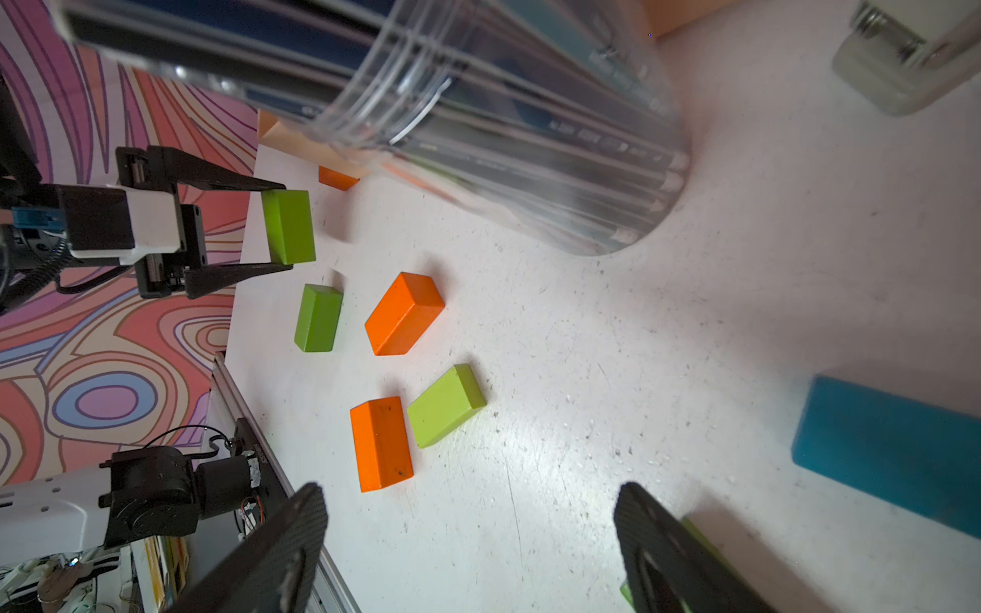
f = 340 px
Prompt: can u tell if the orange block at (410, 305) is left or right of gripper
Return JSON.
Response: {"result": "left"}

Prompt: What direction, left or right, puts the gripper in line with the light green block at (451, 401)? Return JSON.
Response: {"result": "left"}

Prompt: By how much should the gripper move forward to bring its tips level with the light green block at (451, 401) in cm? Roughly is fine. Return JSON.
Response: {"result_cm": 11}

